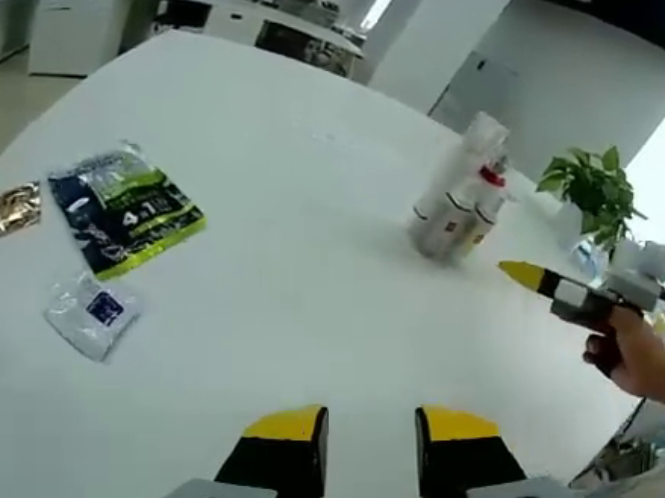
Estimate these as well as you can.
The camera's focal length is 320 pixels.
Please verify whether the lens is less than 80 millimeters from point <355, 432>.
no
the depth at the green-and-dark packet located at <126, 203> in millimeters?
241
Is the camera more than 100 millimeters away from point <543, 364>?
yes
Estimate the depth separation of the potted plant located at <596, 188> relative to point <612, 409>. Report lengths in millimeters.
391
